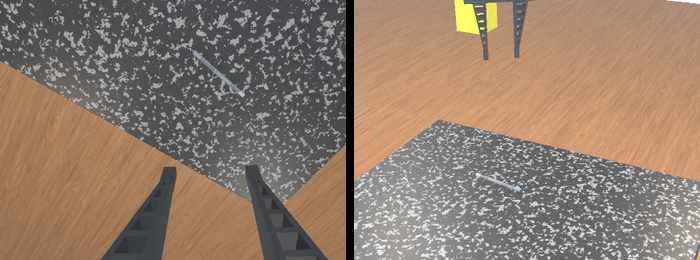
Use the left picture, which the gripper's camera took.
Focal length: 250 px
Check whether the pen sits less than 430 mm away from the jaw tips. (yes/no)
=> Yes.
